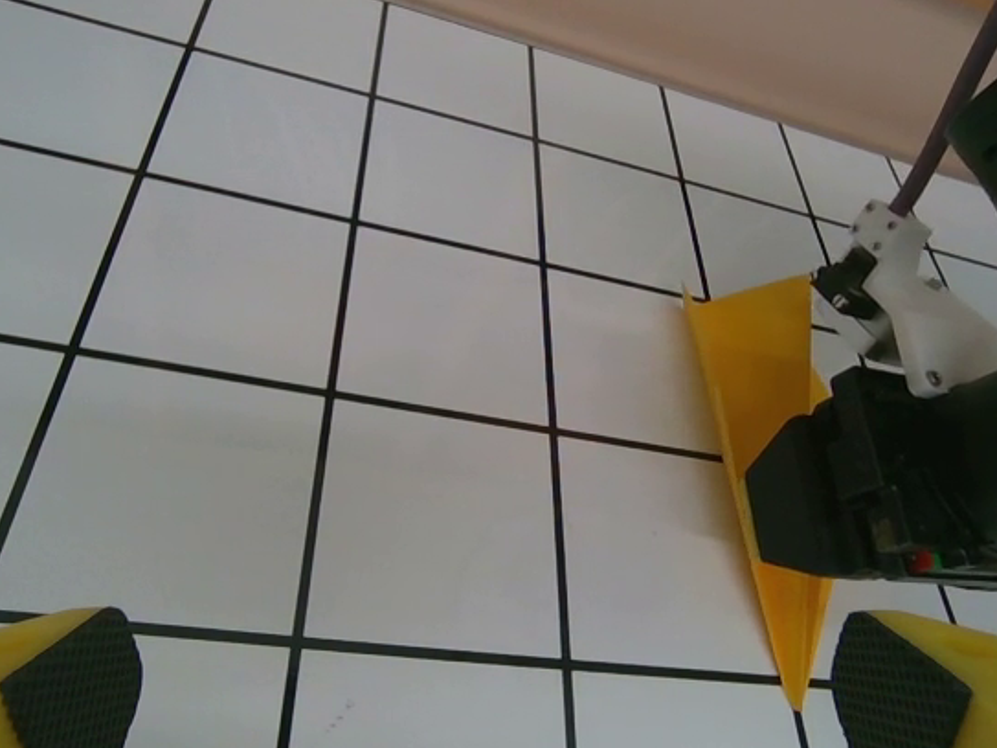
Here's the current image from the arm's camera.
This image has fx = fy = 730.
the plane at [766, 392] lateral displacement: 13.9 cm right
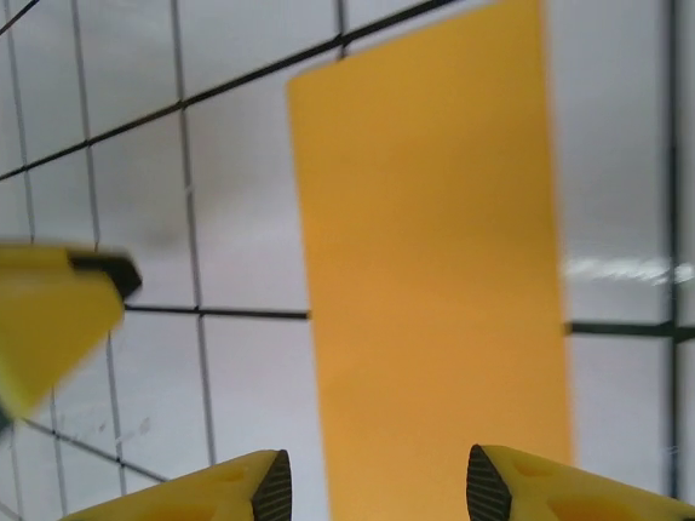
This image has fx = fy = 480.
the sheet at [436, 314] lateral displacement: 2.0 cm right
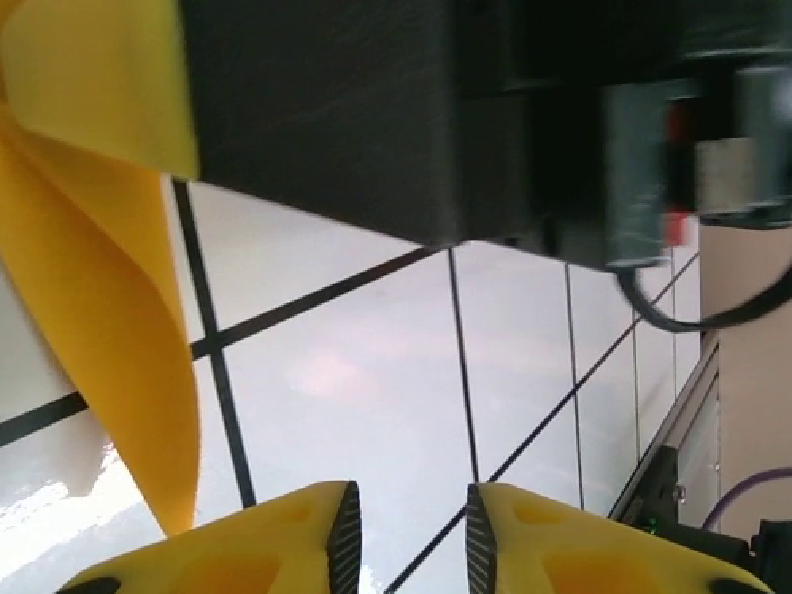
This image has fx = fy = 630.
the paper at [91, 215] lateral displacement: 5.9 cm left
